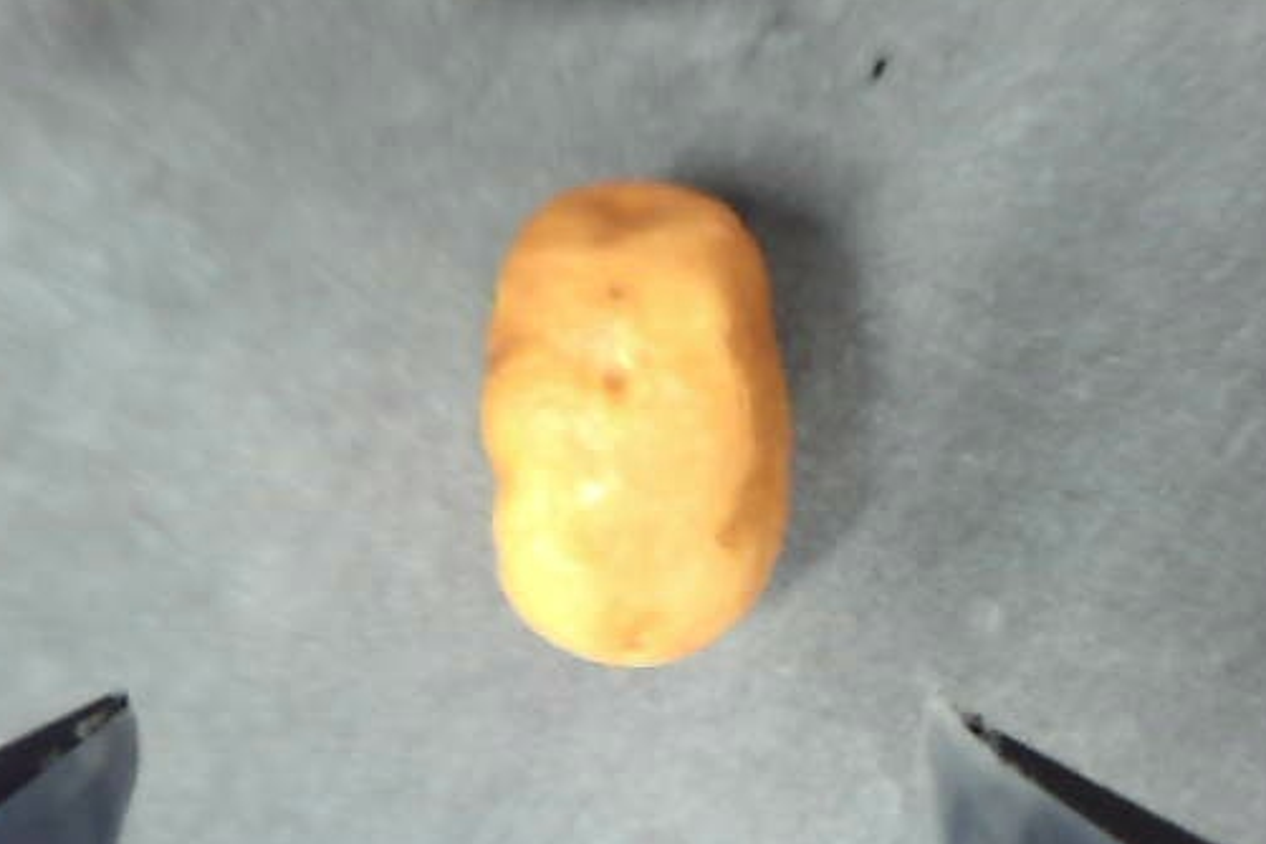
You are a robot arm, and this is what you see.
Operator: Looking at the potato seen at (635, 420), how wide is it? (Unit: centimetres) Digits only.
Robot: 5.9
Operator: wondering how long the potato seen at (635, 420) is
(Unit: centimetres) Digits only.
Robot: 9.2
Operator: What's the depth of the potato seen at (635, 420) in this frame? (Unit: centimetres) Digits only.
Robot: 19.8
